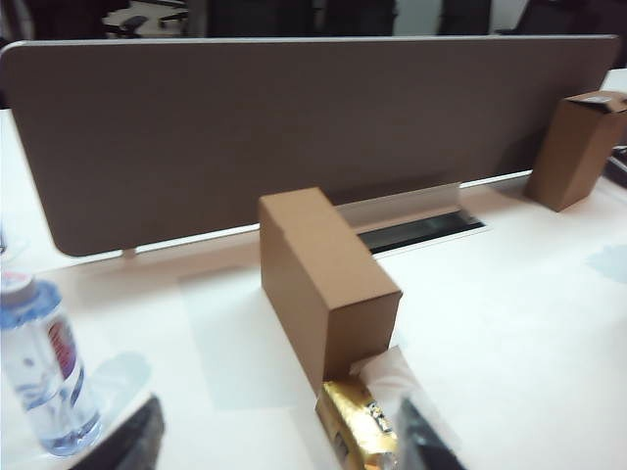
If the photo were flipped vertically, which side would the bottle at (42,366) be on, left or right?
left
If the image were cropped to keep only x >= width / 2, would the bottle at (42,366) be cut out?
yes
